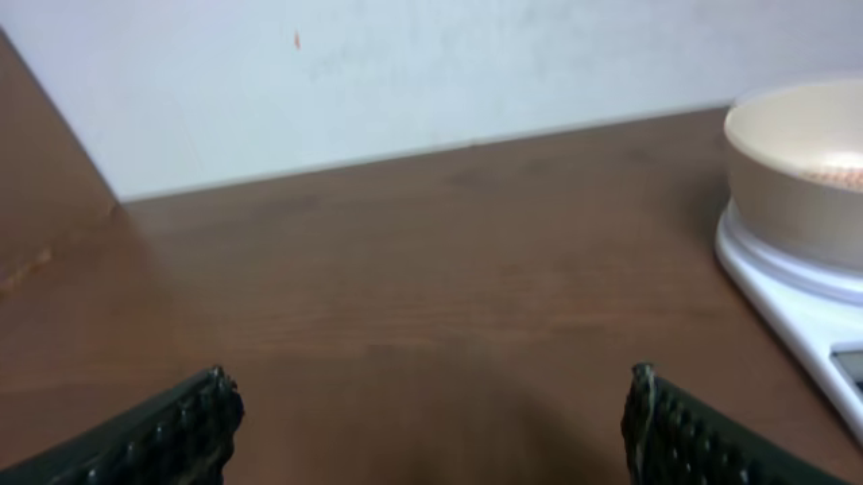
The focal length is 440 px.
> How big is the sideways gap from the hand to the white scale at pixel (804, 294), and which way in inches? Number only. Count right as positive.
8.8
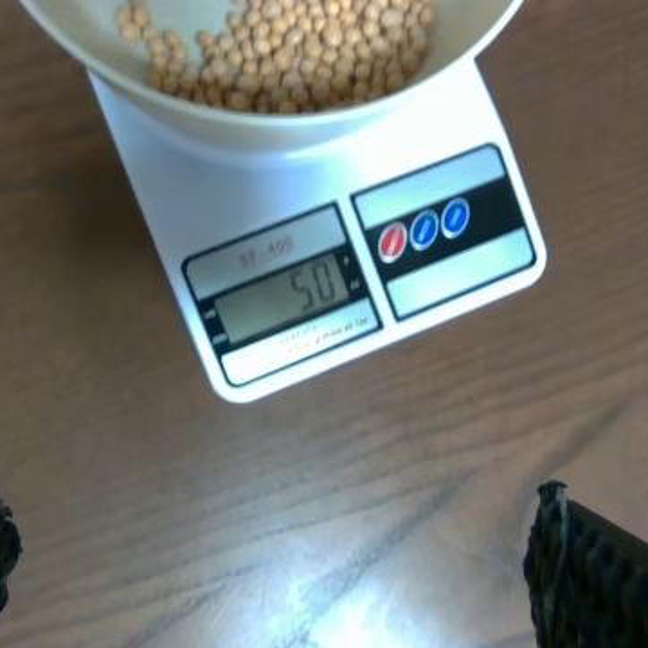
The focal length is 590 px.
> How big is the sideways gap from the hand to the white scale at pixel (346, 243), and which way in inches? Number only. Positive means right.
1.2
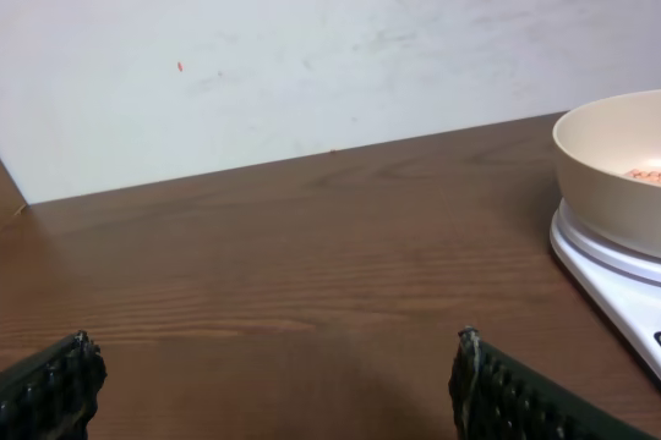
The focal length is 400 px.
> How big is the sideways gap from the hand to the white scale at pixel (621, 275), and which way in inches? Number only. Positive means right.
9.2
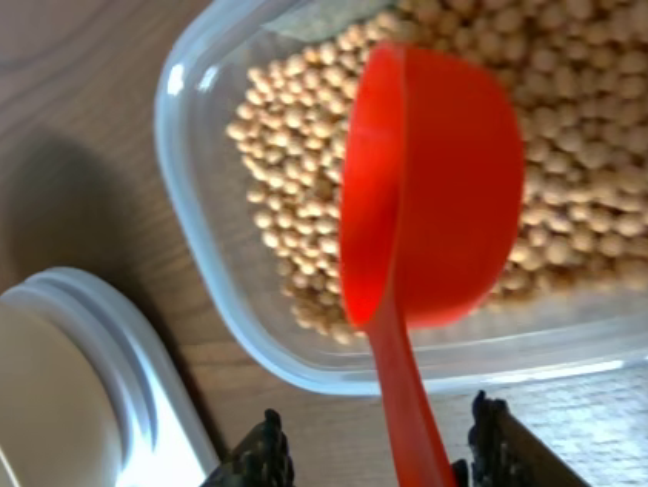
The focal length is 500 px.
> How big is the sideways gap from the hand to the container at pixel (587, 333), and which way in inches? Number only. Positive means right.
2.1
